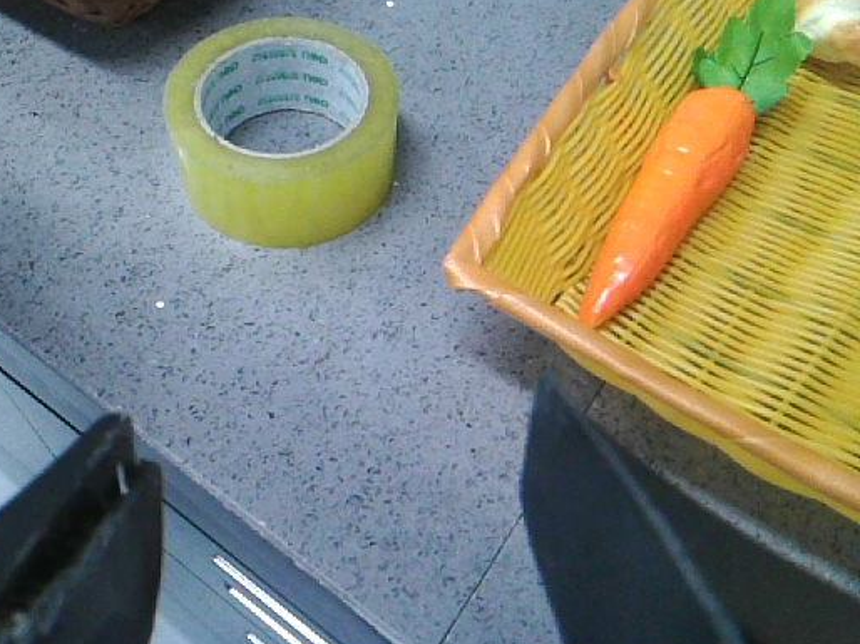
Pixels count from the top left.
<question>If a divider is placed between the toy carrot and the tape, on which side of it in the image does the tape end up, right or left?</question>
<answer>left</answer>
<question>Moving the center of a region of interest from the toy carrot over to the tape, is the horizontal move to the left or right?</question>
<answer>left</answer>
